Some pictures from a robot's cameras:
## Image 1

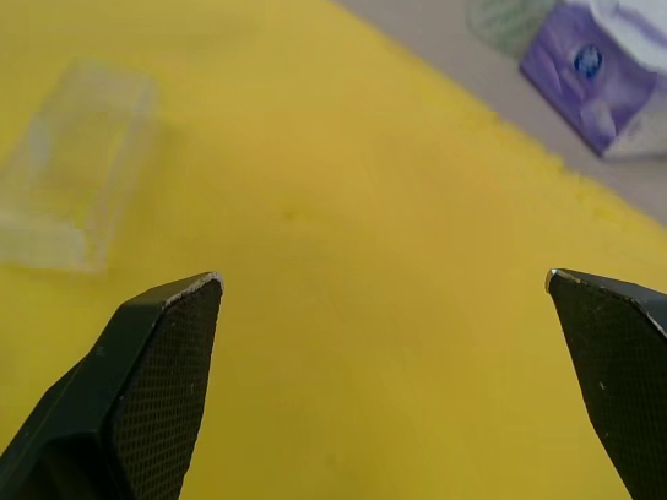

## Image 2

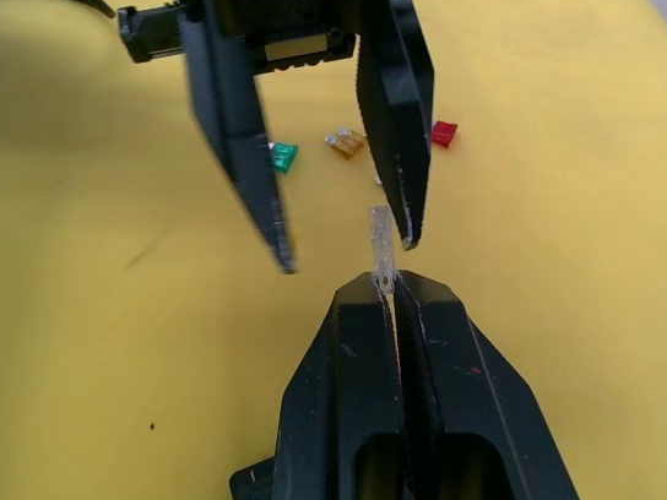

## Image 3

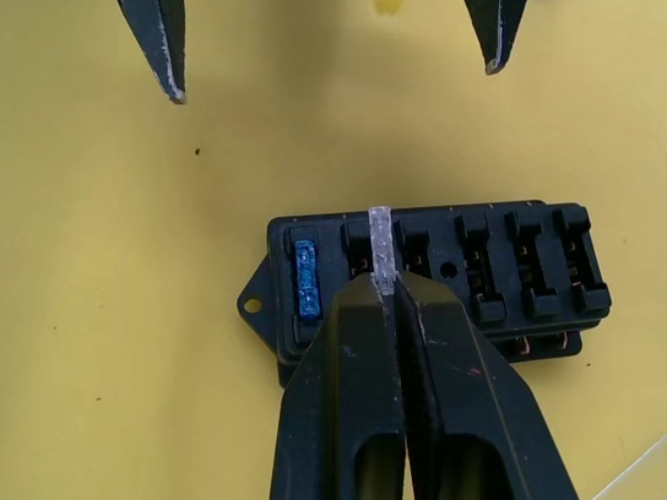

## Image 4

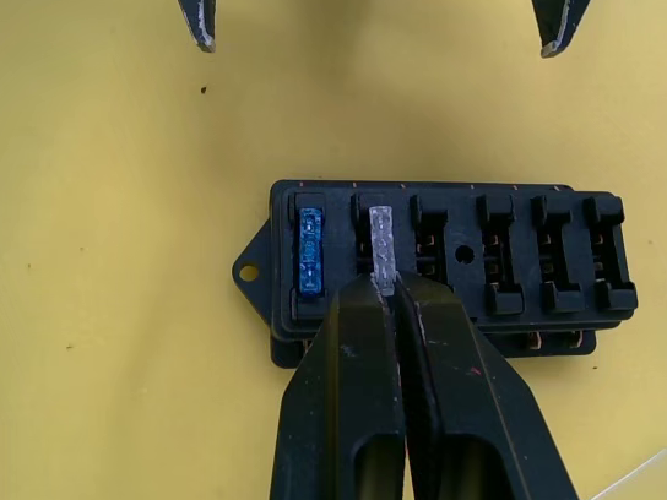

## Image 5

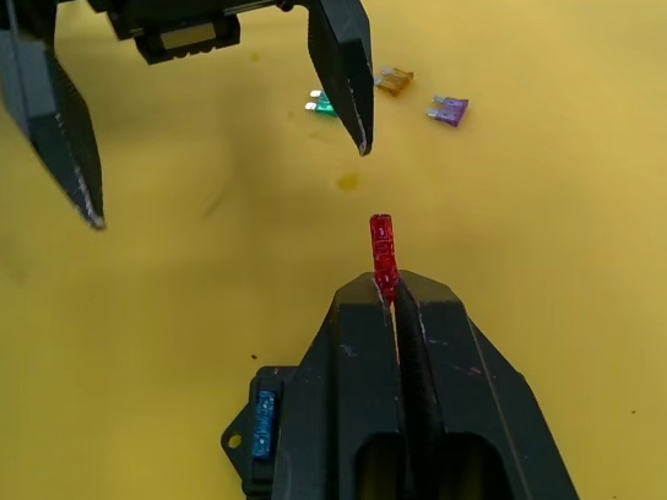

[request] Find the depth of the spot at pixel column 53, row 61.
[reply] 5.5 inches
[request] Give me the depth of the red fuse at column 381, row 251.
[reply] 4.0 inches
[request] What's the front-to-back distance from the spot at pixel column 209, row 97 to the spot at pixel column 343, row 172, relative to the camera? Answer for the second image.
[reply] 5.6 inches
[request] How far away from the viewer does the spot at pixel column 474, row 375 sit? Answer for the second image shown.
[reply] 2.6 inches
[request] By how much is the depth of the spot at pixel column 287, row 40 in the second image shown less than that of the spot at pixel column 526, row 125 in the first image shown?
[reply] 7.6 inches
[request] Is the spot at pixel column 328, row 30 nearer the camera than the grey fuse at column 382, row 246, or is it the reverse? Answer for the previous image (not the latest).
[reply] the grey fuse at column 382, row 246
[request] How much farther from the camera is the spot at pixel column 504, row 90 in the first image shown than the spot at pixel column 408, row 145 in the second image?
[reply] 9.7 inches
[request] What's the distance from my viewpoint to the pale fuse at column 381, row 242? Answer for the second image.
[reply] 4.3 inches
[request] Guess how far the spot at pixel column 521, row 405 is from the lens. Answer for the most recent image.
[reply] 2.5 inches
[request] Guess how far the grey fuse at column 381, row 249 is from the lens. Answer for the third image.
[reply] 4.3 inches
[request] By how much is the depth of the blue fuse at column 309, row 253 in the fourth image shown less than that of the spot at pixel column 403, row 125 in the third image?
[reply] 2.3 inches
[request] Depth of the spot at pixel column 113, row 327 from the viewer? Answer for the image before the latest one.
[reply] 5.0 inches
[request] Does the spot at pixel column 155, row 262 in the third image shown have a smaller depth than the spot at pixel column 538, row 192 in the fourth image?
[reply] no
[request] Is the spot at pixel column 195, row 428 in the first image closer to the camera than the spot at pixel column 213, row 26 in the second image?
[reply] yes
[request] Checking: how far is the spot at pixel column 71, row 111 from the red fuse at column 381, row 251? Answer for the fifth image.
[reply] 4.0 inches
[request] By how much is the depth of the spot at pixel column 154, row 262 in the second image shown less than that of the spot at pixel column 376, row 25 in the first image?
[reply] 6.1 inches
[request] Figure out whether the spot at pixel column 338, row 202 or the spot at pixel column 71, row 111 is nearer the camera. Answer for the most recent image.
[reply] the spot at pixel column 71, row 111
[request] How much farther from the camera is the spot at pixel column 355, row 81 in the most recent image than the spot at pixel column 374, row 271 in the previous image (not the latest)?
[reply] 1.6 inches
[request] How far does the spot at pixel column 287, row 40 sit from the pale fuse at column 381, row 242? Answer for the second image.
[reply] 2.8 inches
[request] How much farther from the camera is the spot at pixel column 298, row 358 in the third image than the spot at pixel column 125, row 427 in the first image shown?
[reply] 2.6 inches
